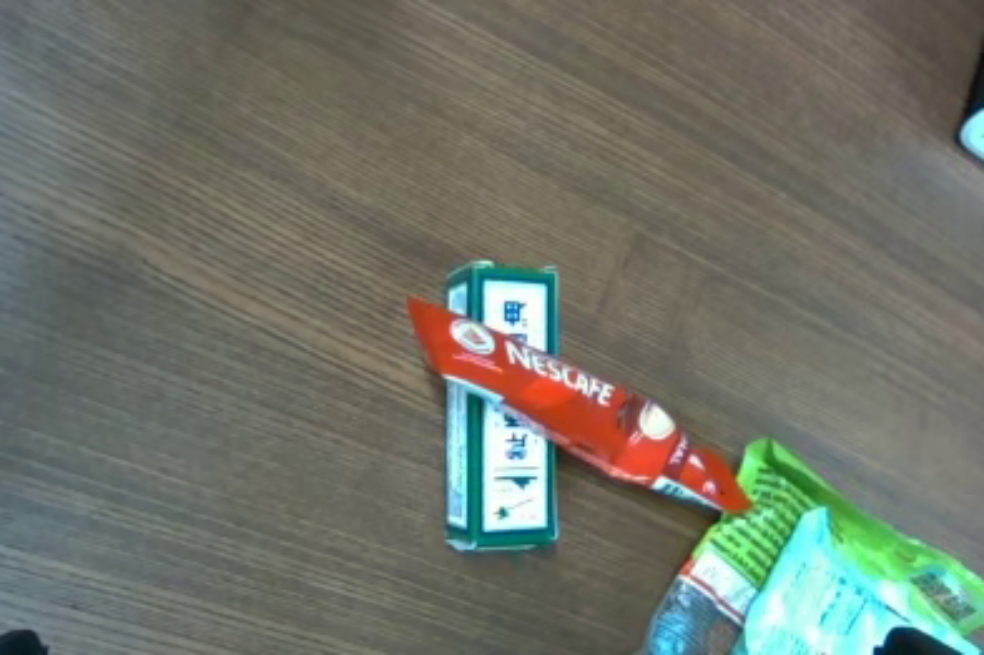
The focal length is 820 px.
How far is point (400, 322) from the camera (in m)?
0.292
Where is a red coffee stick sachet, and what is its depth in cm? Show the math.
Position in the image: (601, 420)
Endpoints: (558, 446), (592, 376)
Size in pixels = √((592 − 558)² + (446 − 376)²) = 78 px
Real size ≈ 2.7 cm
Distance from the camera = focal length × real size ÷ size in pixels = 820 × 2.7 ÷ 78 = 28.4 cm
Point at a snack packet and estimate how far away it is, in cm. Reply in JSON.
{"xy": [829, 608], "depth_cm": 30.9}
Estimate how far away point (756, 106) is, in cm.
34.8
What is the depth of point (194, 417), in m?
0.268
